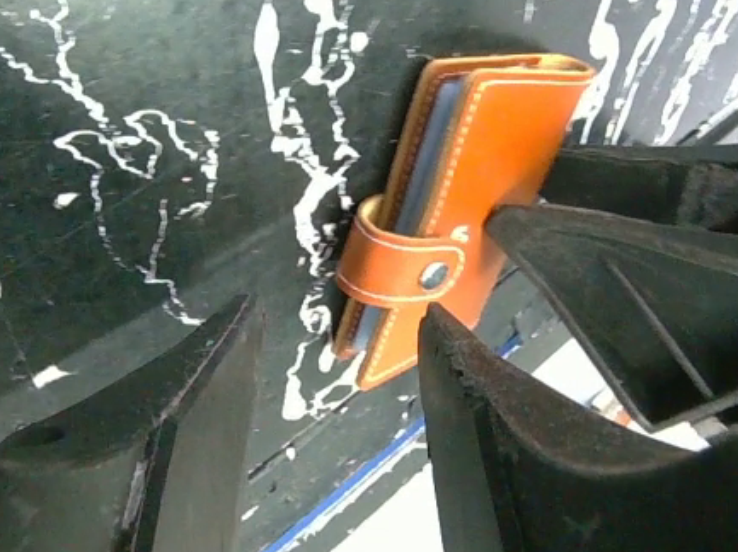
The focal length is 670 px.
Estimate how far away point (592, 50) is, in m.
0.239
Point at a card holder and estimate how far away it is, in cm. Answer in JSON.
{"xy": [503, 157], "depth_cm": 19.2}
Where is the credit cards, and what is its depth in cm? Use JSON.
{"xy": [428, 162], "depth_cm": 17.5}
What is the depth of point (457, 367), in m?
0.100
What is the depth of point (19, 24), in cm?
9.8
